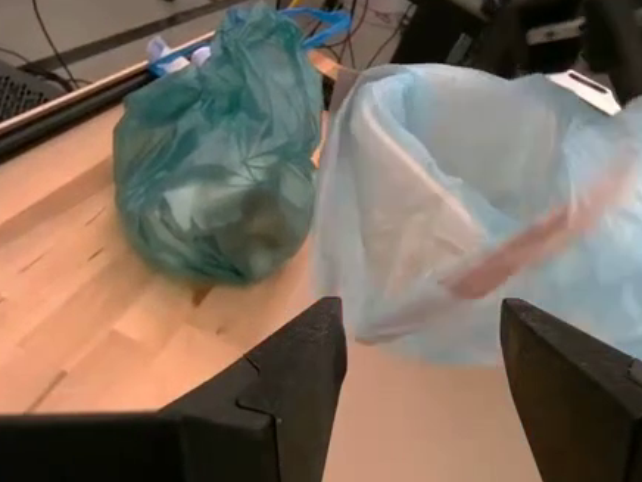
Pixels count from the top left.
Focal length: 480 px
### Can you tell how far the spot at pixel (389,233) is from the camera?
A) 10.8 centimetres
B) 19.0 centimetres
B

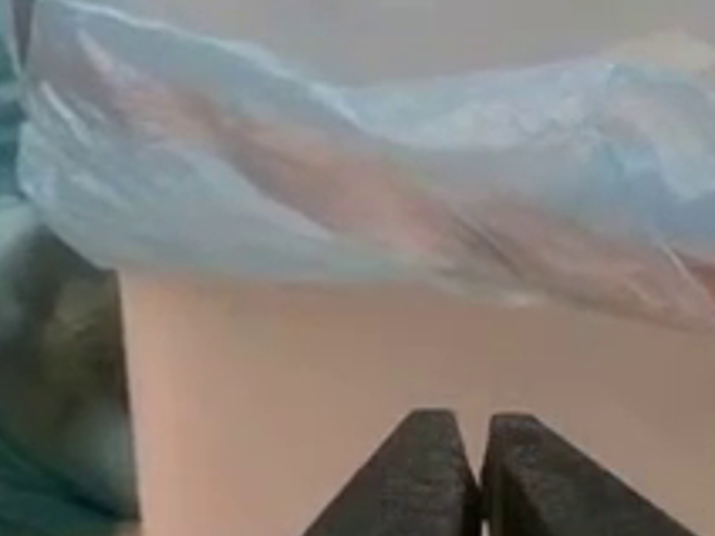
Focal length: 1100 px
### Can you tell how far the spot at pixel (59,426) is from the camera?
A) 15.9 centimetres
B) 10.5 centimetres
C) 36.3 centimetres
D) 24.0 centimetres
C

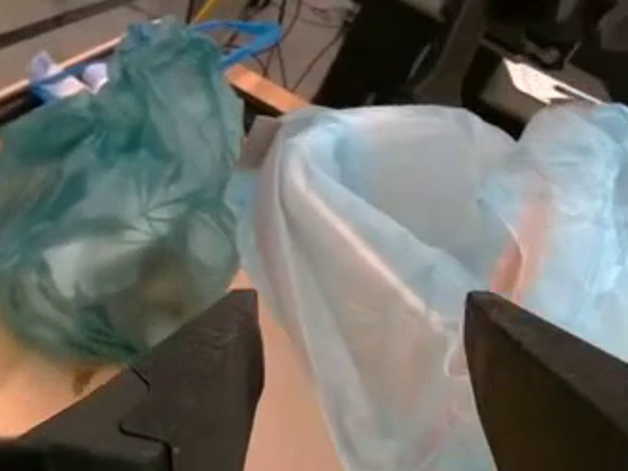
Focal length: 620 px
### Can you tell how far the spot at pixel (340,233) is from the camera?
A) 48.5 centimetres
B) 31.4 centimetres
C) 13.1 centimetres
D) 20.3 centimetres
D

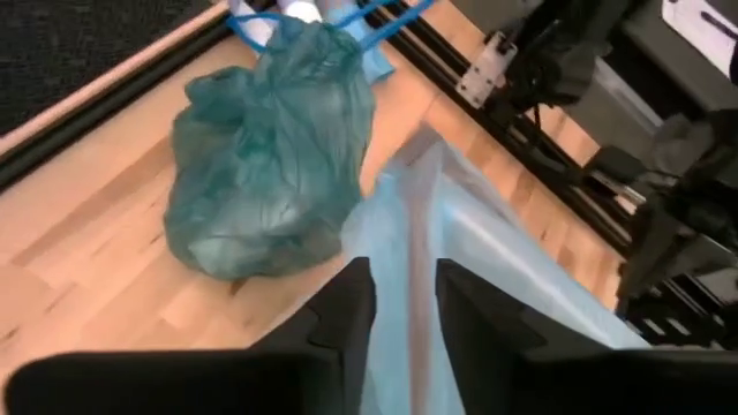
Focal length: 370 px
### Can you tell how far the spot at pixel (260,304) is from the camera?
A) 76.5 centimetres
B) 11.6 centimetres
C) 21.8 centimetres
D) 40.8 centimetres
D

